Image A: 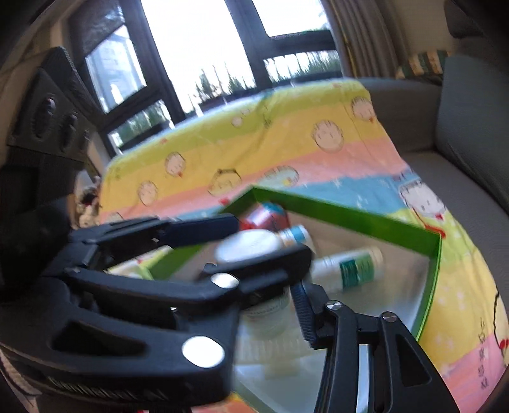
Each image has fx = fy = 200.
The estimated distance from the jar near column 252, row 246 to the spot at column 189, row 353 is 3.2 inches.
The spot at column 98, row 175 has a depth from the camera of 46.1 inches.
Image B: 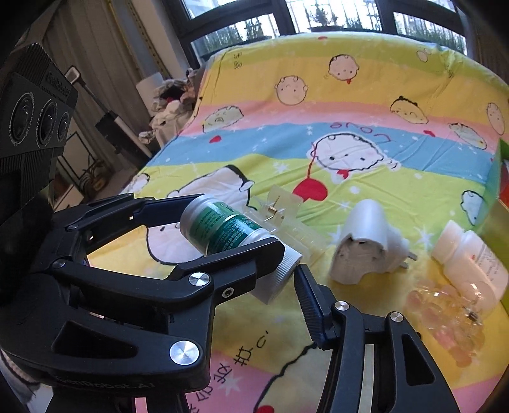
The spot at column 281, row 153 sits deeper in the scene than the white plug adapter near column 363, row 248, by 5.9 inches.
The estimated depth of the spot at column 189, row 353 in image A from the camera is 1.2 inches.
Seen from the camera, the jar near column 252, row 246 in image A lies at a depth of 4.3 inches.
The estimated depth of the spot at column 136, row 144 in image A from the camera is 47.7 inches.
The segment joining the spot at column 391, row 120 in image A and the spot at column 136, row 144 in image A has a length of 60.5 inches.
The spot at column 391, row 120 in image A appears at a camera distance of 15.9 inches.
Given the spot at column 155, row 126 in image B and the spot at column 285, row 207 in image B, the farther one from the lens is the spot at column 155, row 126 in image B.
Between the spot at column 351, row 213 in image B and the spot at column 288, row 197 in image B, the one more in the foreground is the spot at column 351, row 213 in image B.
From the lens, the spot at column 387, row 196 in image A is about 11.6 inches away.
